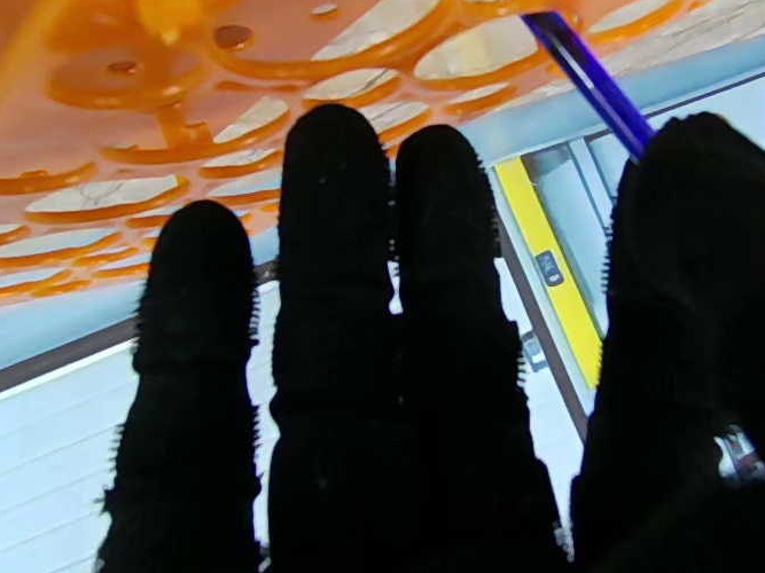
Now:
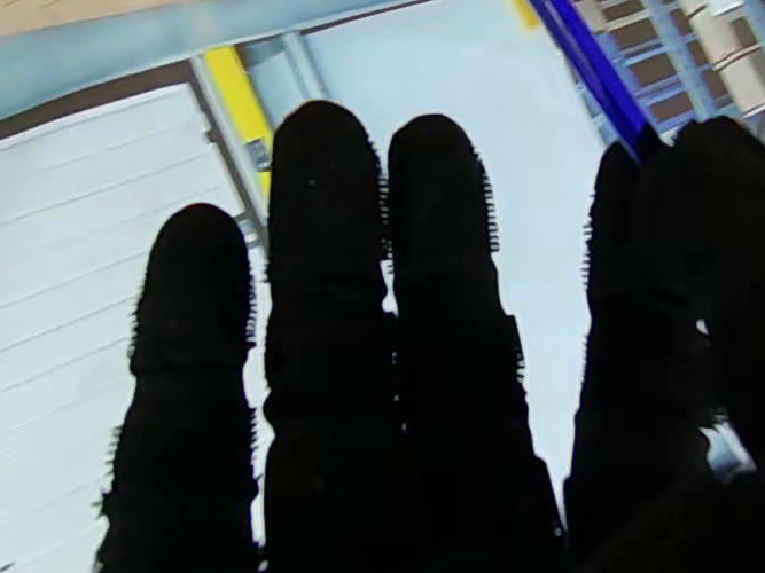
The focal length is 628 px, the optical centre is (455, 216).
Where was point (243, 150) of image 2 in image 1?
[534, 266]
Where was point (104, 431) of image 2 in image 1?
hidden
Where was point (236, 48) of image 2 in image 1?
[524, 159]
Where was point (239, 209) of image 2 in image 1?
[528, 326]
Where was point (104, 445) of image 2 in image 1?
hidden
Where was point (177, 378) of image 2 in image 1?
on the gripper
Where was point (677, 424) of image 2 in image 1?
on the gripper
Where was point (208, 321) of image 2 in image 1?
on the gripper
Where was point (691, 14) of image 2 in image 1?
out of view
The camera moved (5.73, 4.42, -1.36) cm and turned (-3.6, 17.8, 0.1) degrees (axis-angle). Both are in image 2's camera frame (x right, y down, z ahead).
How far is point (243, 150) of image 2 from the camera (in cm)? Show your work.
Same point in image 1: (534, 266)
Lens distortion: small
Corrected for the turn = (534, 266) rotated by (3.6, -17.8, -0.1) degrees = (337, 226)
Disparity in x = 337 - 243 = 94 px
Pixels from centre = 337 - 455 = -118 px
Depth = (focal length * move right - pixels from centre * move ahead) / disparity = (628 * 5.73 - (-118) * (-1.36)) / 94 = (3598.44 - 160.48) / 94 = 3437.96 / 94 = 36.6 cm
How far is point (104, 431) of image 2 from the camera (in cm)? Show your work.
Same point in image 1: hidden, so can't triangulate
Depth by eye ≈ 33.3 cm
